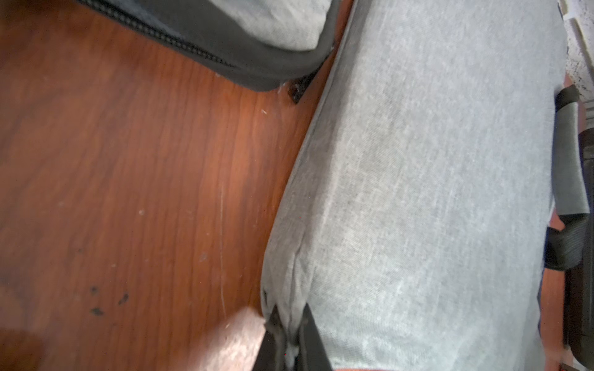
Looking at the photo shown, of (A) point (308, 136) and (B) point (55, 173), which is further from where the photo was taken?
(A) point (308, 136)

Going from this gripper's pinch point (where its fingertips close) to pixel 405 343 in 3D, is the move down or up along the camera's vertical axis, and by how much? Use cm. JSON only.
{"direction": "down", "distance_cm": 2.1}

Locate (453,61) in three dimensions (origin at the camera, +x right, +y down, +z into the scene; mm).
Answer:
(85, -63, 111)

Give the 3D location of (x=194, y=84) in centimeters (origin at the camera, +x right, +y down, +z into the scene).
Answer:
(-4.5, -4.4, 9.4)

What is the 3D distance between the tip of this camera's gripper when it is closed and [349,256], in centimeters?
3.3

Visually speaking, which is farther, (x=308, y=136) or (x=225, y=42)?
(x=308, y=136)

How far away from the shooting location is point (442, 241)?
0.347 feet

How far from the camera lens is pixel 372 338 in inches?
3.88

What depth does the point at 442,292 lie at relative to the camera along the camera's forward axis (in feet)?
0.348

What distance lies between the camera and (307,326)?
0.246 feet

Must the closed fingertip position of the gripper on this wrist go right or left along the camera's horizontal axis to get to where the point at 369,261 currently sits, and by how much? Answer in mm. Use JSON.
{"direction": "right", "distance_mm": 35}

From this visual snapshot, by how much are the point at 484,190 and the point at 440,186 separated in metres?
0.035

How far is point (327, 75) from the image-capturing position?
0.112 m

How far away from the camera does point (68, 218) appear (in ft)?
0.246

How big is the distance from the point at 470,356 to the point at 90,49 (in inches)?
8.97

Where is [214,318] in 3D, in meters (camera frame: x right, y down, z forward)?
(-0.037, 0.057, 0.097)

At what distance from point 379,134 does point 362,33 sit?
0.153 feet

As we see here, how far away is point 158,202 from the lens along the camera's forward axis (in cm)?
8.8

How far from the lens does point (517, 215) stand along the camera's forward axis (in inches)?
5.10

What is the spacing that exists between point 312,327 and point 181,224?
0.067 metres

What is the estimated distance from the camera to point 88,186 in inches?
3.05

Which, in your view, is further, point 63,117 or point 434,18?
point 434,18

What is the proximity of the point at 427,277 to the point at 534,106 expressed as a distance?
13.7 centimetres

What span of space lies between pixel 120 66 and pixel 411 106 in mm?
128

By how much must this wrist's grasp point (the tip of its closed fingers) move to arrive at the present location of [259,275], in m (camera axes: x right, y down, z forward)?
(-0.018, -0.009, 0.012)
